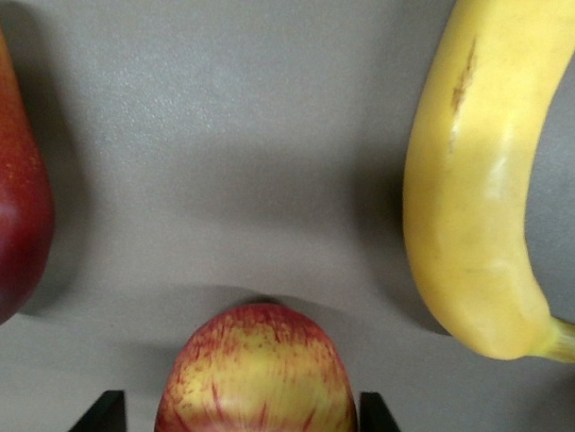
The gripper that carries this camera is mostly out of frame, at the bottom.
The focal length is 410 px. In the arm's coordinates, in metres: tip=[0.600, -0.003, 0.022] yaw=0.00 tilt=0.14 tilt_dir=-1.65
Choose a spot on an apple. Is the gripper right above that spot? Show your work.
Apple: at (256, 428)
Where the gripper would land: (242, 415)
Offset right in the image: about 0.008 m
Offset up in the image: about 0.021 m (measured in the arm's xy plane; from this camera angle, the point appears below the landing spot)
Image right, in the arm's axes = (cos(yaw), sin(yaw)) = (cos(0.00), sin(0.00)) = (1.000, 0.000)
Image up, in the arm's axes = (-sin(yaw), cos(yaw)) = (0.000, 1.000)
Move = offset right * image right + offset up * image up = 0.008 * (1.000, 0.000) + 0.021 * (0.000, 1.000) = (0.008, 0.021) m
New position = tip + move = (0.600, -0.003) + (0.008, 0.021) = (0.608, 0.018) m
Length of the move = sqrt(0.008^2 + 0.021^2) = 0.022 m
Lined up (within 0.02 m)? 0.022 >= 0.02, so no
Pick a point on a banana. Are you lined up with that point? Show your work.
Banana: at (504, 53)
Where the gripper would land: (242, 415)
Offset right in the image: about 0.083 m
Offset up in the image: about 0.128 m
Image right, in the arm's axes = (cos(yaw), sin(yaw)) = (cos(0.00), sin(0.00)) = (1.000, 0.000)
Image up, in the arm's axes = (-sin(yaw), cos(yaw)) = (0.000, 1.000)
Move = offset right * image right + offset up * image up = 0.083 * (1.000, 0.000) + 0.128 * (0.000, 1.000) = (0.083, 0.128) m
New position = tip + move = (0.600, -0.003) + (0.083, 0.128) = (0.683, 0.125) m
Length of the move = sqrt(0.083^2 + 0.128^2) = 0.153 m
Lined up (within 0.02 m)? 0.153 >= 0.02, so no
